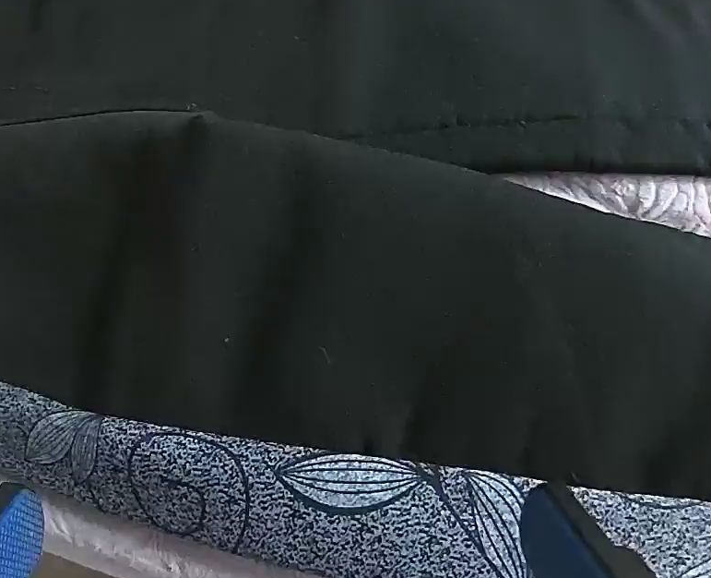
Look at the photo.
The depth of the spot at pixel x=159, y=364 minus the depth of the spot at pixel x=616, y=489 comes out to 3.2 cm.
Between the spot at pixel x=278, y=572 and the spot at pixel x=23, y=337, the one closer to the camera is the spot at pixel x=278, y=572.
The direct distance between the spot at pixel x=336, y=295 and the spot at pixel x=159, y=364 works out to 8.1 cm.
From the viewpoint of this photo, the spot at pixel x=25, y=307 is 24.9 cm away.
Measured from the camera, the spot at pixel x=152, y=371 is 23.4 cm away.
